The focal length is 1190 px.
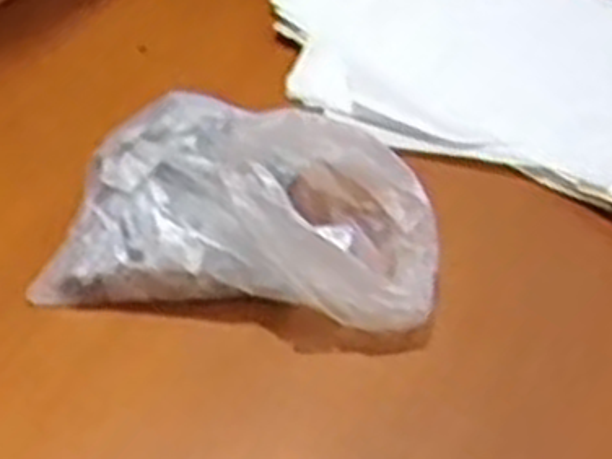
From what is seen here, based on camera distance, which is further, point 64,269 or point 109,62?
point 109,62

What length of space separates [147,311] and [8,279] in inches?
4.34

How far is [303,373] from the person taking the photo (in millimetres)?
821

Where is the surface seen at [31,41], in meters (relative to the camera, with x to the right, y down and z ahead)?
(-0.247, -0.170, 1.087)

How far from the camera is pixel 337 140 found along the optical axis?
87.7 cm

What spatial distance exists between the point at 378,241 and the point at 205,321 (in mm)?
141

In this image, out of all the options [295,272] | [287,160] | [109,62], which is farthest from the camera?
[109,62]

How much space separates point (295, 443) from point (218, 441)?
5.0 cm

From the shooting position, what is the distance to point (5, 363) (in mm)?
818

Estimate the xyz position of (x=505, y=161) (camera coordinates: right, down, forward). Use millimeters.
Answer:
(163, -55, 963)

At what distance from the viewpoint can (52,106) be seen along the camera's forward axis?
1.021m

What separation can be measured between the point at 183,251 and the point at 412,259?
165 mm

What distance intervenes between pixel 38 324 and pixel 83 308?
33mm

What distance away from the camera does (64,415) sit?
78.9cm

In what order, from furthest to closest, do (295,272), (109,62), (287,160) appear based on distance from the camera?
1. (109,62)
2. (287,160)
3. (295,272)

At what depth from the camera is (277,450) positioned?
0.782 metres

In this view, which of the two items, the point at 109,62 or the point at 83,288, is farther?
the point at 109,62

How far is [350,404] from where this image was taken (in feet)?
2.648

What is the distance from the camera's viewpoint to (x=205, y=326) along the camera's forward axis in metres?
0.844

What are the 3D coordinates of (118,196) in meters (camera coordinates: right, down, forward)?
(-0.133, -0.024, 0.853)

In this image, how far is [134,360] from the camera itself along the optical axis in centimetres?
82.2

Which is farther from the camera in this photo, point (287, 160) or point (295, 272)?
point (287, 160)

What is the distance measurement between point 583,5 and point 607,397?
0.449m
